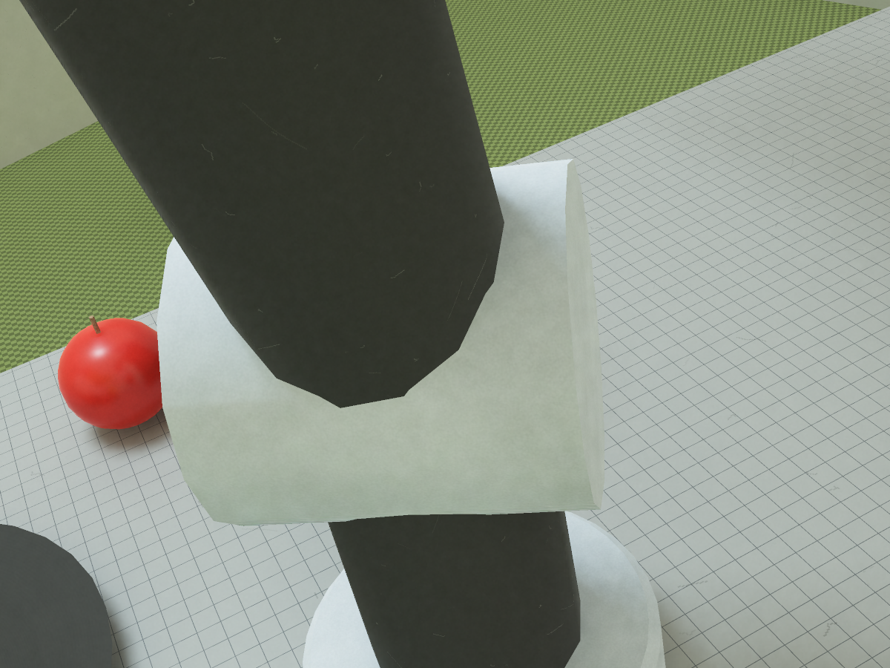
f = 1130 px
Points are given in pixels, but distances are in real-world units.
> So how far is pixel (26, 633) from pixel (283, 220)? Tell me briefly.
Estimated: 337 millimeters.
> Which one is more distant from the lens: pixel (689, 233) or pixel (643, 660)? Tell me briefly.
It would be pixel (689, 233).
> Is pixel (26, 633) nearer to the camera than pixel (283, 220), or the other way round? Tell me briefly.
Pixel (283, 220) is nearer.
